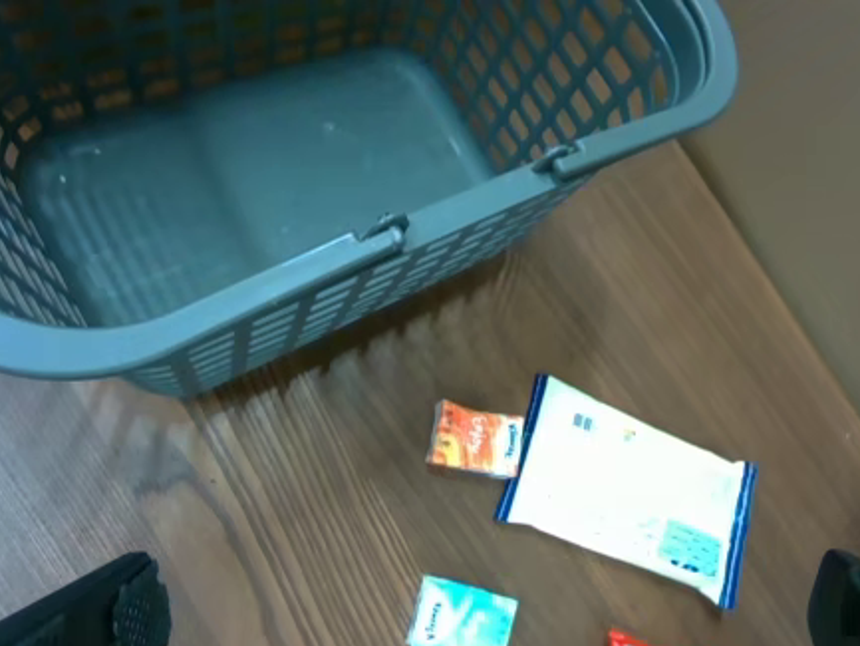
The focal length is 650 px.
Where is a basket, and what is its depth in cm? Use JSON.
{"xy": [173, 177], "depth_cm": 50.8}
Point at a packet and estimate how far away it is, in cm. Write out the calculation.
Position in the image: (622, 489)
Endpoints: (611, 556), (659, 432)
Span in the image = sqrt((659 - 611)^2 + (556 - 432)^2) = 133 px
Actual span ≈ 12.0 cm
Distance from the camera = focal length * actual span / span in the image = 650 * 12.0 / 133 = 58.6 cm
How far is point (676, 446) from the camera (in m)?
0.593
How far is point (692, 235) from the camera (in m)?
0.713
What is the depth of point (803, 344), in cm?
72.1
